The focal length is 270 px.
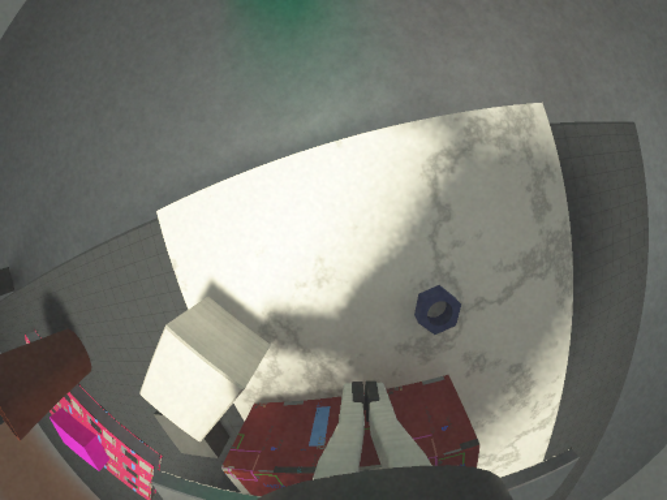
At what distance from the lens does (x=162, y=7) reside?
2.648ft

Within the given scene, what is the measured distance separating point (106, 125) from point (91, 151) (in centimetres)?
16.8

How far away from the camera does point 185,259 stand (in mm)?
134

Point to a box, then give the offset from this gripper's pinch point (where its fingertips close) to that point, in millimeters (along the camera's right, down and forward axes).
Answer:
(308, 426), offset (-27, 23, 2)

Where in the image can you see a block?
[201,366]

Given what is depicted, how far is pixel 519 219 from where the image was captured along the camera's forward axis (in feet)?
0.377

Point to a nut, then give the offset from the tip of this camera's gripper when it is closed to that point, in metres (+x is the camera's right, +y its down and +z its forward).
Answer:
(442, 318), offset (0.039, -0.034, 0.006)

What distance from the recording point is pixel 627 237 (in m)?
0.107

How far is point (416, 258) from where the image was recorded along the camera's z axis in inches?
4.86

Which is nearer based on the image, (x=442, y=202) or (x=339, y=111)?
(x=442, y=202)

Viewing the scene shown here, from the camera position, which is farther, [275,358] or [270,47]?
[270,47]

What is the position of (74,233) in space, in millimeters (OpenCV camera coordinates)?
(-1483, -93, 1070)

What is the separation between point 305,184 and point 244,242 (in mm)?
41

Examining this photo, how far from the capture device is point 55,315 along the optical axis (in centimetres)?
16.3

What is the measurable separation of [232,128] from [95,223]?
924mm

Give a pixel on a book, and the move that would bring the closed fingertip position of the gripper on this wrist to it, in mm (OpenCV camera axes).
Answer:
(112, 439), offset (-237, 123, 46)

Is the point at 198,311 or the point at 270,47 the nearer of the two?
the point at 198,311

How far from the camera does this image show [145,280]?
0.140 m

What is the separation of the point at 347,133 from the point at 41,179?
2.050 m

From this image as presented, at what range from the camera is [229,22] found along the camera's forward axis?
81.9cm

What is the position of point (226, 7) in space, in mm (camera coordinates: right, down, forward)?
(-475, -1073, 803)

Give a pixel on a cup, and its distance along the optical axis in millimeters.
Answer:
(61, 371), 127 millimeters
